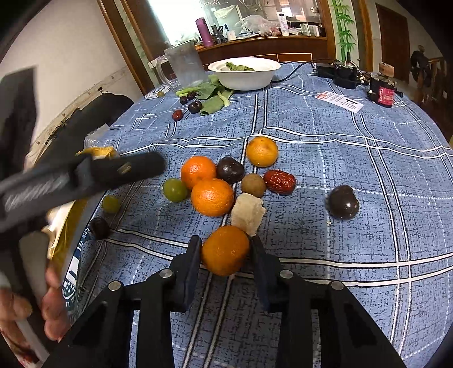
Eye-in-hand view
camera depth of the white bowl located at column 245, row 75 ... 25.9 cm
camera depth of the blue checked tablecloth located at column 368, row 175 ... 13.2 cm
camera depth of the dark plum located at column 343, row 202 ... 11.0 cm
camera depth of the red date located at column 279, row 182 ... 14.1 cm
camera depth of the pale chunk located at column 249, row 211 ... 11.9 cm
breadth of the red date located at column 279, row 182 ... 2.0 cm
